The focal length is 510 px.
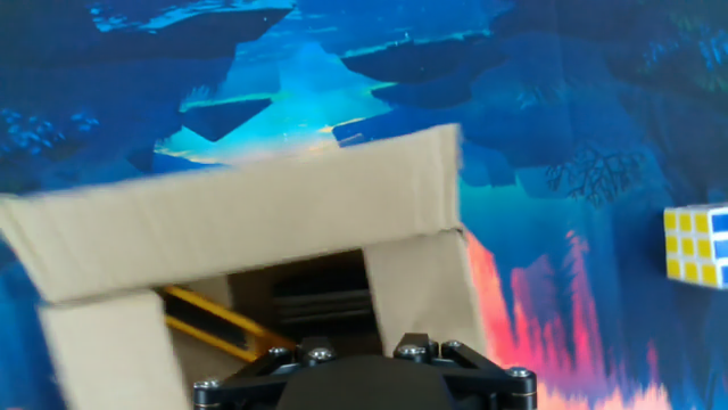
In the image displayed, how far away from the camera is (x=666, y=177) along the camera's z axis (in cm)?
40.9

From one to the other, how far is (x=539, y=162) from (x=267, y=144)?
21.1cm

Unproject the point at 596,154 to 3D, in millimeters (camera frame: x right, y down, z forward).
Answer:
(179, -45, 405)

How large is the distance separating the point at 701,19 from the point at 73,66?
1.588 feet

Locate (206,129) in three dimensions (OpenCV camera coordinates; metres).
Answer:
(-0.122, -0.062, 0.387)

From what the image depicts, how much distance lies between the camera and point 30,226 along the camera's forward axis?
221 millimetres

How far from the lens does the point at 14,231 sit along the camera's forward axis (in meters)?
0.22

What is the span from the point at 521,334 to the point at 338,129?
0.709 feet

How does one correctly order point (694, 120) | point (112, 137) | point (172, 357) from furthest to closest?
point (694, 120) → point (112, 137) → point (172, 357)

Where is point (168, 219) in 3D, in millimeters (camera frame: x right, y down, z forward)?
(-88, 3, 226)

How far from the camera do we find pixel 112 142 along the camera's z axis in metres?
0.38

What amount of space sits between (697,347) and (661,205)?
0.12m

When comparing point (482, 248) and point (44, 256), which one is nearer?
point (44, 256)

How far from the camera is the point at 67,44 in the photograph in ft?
1.25

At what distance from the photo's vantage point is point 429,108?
15.63 inches

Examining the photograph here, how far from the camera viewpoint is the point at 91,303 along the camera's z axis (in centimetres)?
24.1

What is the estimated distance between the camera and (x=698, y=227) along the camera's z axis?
369 millimetres

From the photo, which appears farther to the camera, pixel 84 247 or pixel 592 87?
pixel 592 87

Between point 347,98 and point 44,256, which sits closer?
point 44,256

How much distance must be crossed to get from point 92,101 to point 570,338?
40.9 cm

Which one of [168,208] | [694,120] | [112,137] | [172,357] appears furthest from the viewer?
[694,120]

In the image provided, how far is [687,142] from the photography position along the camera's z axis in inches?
16.09
